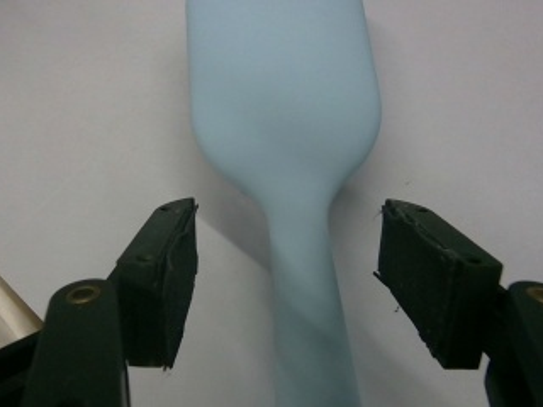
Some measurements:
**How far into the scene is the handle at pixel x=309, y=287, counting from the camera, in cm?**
11.8 cm

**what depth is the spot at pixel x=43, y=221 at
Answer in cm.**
16.1 cm

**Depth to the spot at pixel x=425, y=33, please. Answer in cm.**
18.5 cm

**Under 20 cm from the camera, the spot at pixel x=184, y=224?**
Yes

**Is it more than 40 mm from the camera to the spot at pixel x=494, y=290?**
Yes

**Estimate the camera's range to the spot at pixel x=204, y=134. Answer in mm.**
132 mm

